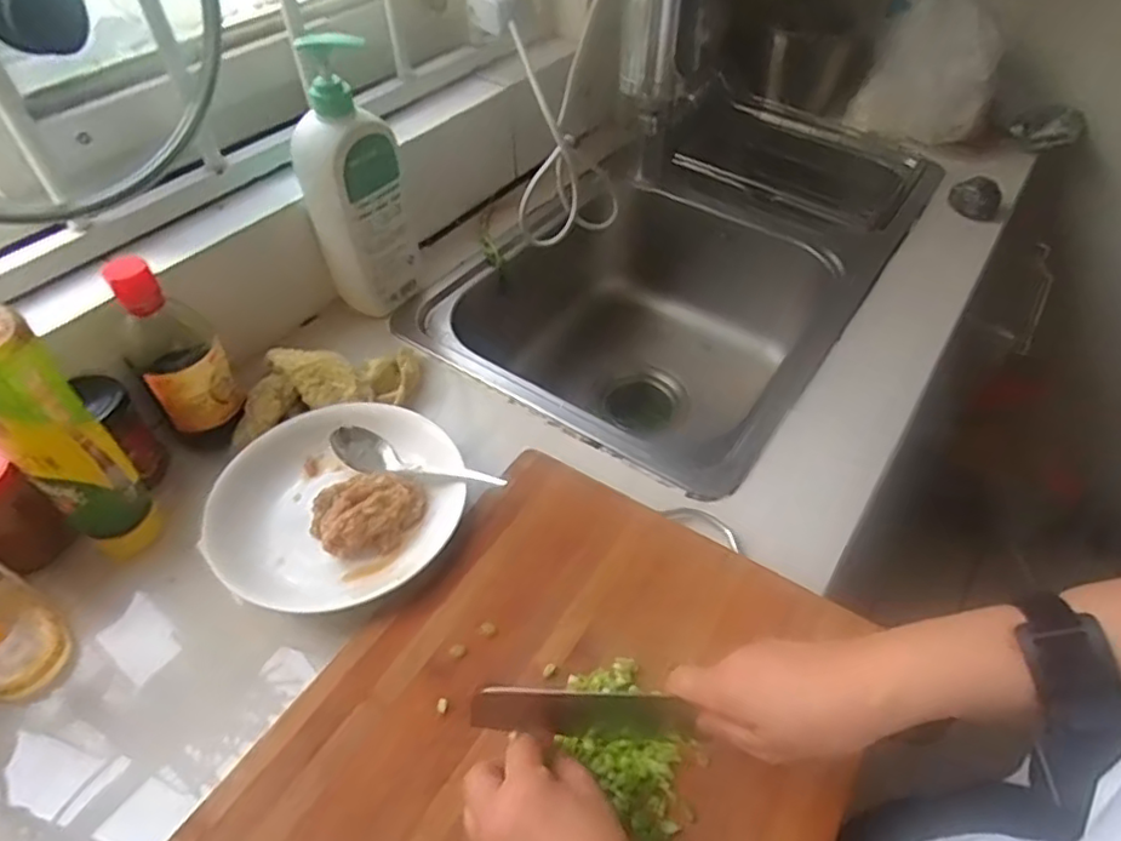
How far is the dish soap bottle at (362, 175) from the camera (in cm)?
69.6
